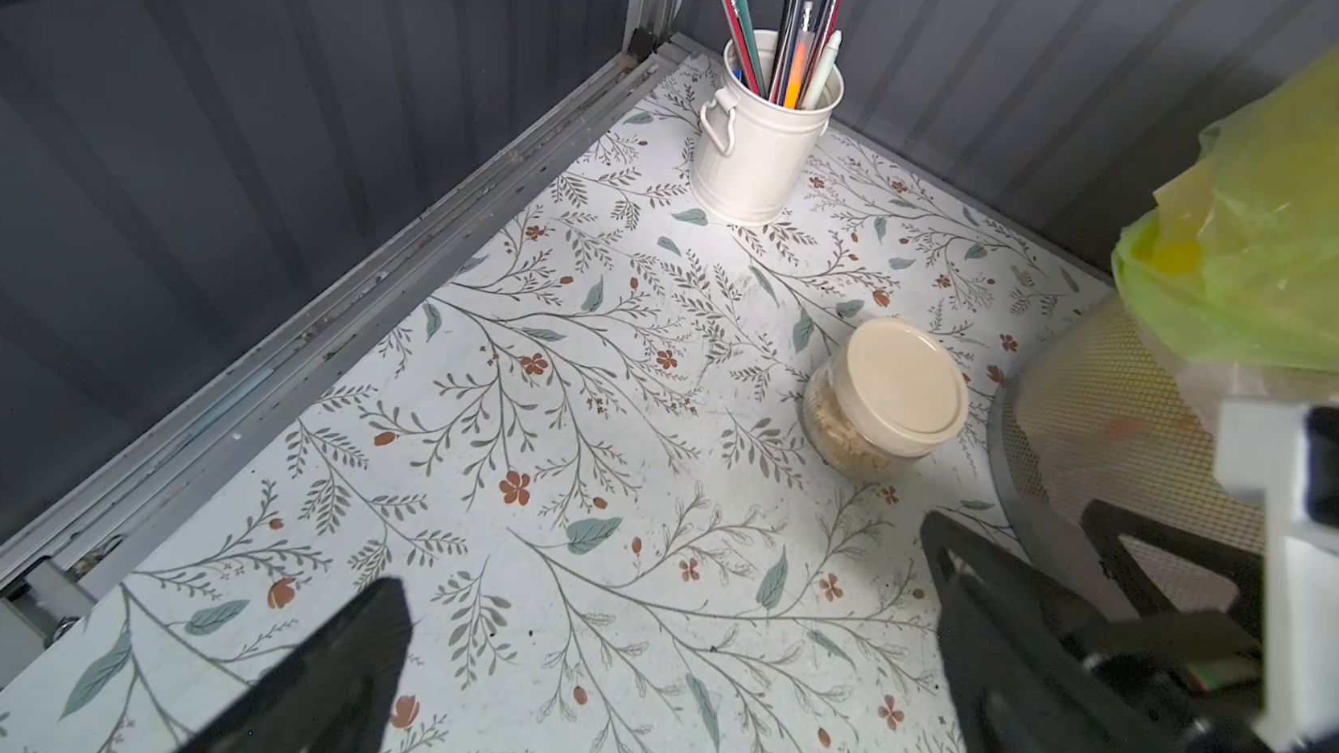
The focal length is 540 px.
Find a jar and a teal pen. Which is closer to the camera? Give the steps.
Jar: at (883, 403), depth ≈ 31.3 cm
Teal pen: at (744, 14), depth ≈ 39.9 cm
Depths: 31.3 < 39.9
Closer: jar
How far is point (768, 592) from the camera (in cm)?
31.3
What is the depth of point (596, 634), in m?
0.283
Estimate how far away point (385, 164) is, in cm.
39.4
